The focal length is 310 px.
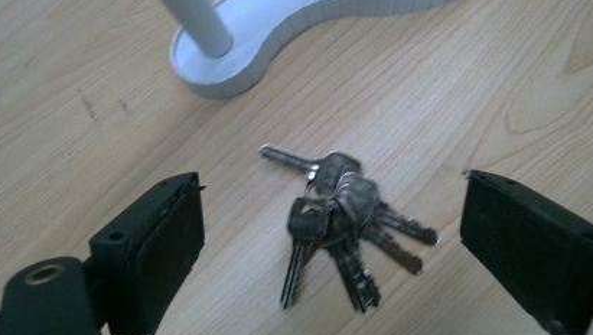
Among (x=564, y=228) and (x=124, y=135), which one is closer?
(x=564, y=228)

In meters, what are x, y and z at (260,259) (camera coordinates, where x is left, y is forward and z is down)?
(0.017, 0.152, 0.045)

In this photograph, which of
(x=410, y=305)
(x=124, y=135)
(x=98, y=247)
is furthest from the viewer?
(x=124, y=135)

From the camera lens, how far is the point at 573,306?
0.208ft

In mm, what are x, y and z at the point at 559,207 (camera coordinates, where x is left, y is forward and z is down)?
(-60, 70, 9)

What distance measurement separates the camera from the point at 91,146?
0.633 ft

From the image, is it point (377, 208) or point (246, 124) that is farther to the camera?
point (246, 124)

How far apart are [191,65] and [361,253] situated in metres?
0.139

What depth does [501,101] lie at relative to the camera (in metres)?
0.152

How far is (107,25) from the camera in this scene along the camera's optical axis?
222mm

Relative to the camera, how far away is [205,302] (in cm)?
15.1

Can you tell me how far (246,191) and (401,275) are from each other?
0.085 m

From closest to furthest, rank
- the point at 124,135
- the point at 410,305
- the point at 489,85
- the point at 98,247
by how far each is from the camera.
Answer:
the point at 98,247, the point at 410,305, the point at 489,85, the point at 124,135

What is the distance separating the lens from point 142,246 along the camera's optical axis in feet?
0.215

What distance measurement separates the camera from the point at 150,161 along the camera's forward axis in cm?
18.1

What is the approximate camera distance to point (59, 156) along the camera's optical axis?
196 millimetres

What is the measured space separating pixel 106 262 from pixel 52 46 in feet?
0.795

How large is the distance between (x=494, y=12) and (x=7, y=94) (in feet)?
1.045

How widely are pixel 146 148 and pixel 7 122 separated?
11.5cm

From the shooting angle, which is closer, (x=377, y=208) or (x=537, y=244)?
(x=537, y=244)

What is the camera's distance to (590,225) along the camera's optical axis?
6.3cm

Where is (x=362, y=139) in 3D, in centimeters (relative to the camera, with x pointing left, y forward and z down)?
(-3.4, 16.0, -1.4)

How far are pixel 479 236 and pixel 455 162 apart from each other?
0.221ft
